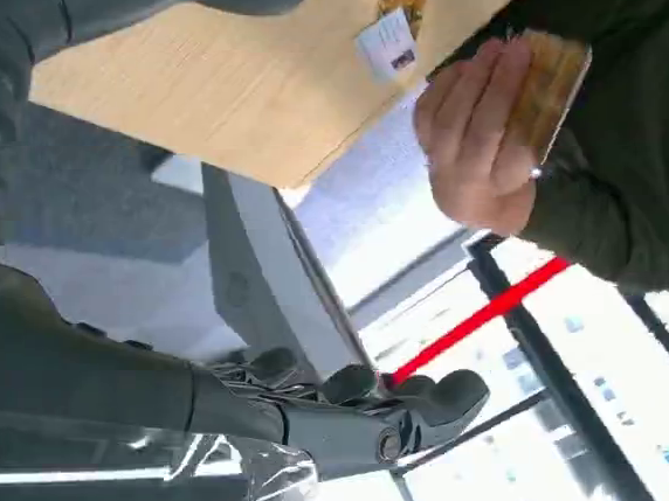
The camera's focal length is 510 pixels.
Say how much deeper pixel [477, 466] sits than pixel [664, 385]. It's 2.0 feet deeper.
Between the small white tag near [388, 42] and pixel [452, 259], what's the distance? Somewhere around 9.6 feet.
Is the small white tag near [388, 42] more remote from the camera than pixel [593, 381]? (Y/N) N
